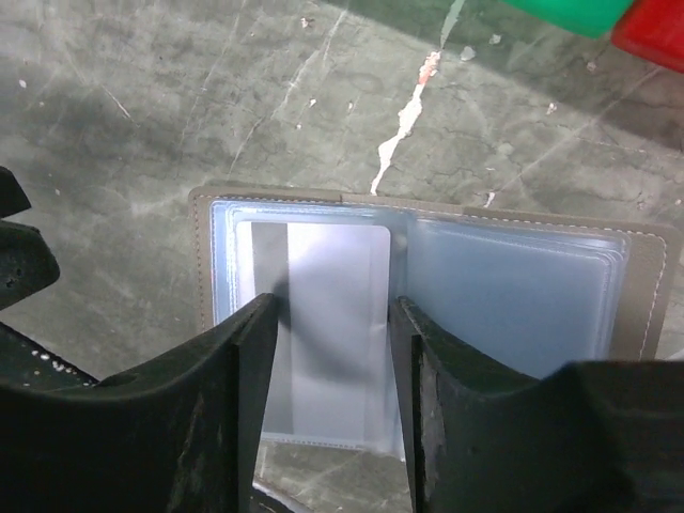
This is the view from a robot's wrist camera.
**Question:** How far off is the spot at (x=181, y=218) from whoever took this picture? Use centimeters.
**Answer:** about 16.9 centimeters

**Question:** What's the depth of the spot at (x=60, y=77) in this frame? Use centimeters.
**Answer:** about 16.5 centimeters

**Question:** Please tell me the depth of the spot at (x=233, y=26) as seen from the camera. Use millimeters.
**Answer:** about 144 millimeters

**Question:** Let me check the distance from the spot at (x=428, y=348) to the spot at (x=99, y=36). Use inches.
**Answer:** about 6.5 inches

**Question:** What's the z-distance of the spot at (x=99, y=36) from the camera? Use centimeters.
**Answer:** about 15.7 centimeters

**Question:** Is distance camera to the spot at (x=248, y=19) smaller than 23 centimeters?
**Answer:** yes

